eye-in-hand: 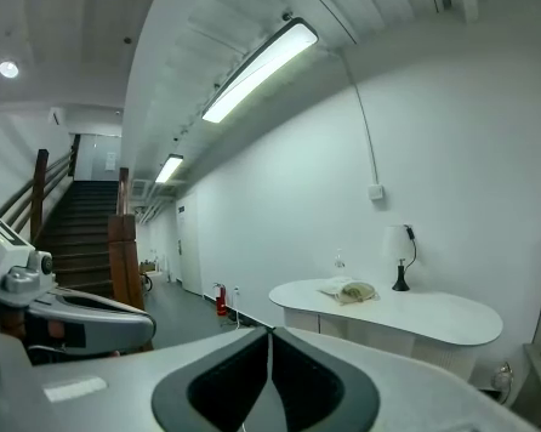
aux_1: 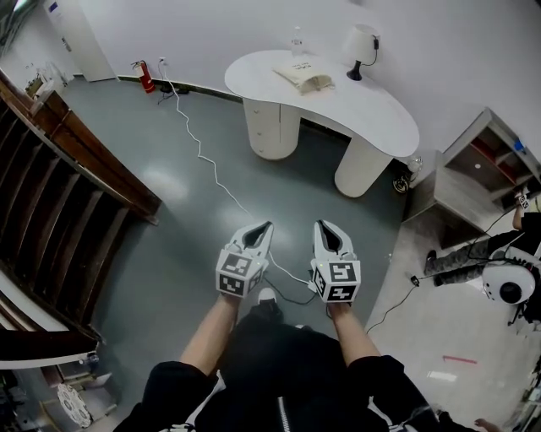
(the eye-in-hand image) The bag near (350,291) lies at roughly 0.82 m from the camera.
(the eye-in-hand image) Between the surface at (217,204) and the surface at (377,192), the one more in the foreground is the surface at (377,192).
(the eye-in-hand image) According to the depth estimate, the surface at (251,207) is 2.08 m from the camera.
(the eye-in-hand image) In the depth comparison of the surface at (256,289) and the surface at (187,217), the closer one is the surface at (256,289).
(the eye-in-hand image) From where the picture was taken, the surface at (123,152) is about 2.10 m away.
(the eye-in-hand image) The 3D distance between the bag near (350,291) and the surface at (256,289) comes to 1.40 m.
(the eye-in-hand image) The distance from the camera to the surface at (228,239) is 2.47 m.
